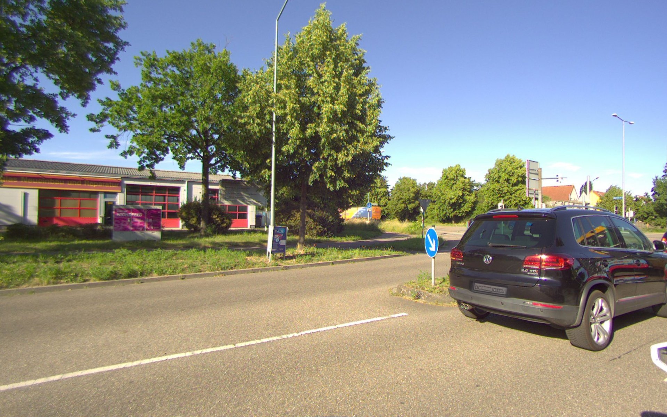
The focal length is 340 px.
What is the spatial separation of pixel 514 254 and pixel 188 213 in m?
18.3

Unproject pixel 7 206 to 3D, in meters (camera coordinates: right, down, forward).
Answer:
(-22.32, -0.27, 23.27)

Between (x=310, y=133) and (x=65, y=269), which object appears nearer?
(x=65, y=269)

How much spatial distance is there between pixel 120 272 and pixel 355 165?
8359 millimetres

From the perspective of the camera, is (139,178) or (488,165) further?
(488,165)

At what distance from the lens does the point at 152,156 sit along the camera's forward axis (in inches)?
791

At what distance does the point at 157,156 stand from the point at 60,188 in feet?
33.9

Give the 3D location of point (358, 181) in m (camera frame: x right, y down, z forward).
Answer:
(0.94, -1.16, 14.11)

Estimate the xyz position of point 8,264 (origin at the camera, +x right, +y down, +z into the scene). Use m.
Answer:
(-7.93, 1.24, 8.27)

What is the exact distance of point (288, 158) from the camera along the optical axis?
12696 millimetres

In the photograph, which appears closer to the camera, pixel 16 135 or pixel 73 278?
pixel 73 278

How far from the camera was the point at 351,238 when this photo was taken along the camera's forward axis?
22714 millimetres

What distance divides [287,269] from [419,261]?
4918 mm

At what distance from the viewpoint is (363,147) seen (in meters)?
12.4

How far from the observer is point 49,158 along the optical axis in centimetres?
3036

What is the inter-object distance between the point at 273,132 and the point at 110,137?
9.53m

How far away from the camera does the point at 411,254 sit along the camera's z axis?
1487 cm

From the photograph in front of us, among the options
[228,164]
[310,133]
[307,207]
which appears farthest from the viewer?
[307,207]

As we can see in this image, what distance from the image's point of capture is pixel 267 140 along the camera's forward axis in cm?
1245

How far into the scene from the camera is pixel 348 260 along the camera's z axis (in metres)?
12.9

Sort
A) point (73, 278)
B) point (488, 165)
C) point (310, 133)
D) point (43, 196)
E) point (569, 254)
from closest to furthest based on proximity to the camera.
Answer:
point (569, 254), point (73, 278), point (310, 133), point (43, 196), point (488, 165)

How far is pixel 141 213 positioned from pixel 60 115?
708 cm

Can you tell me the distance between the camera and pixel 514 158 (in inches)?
2361
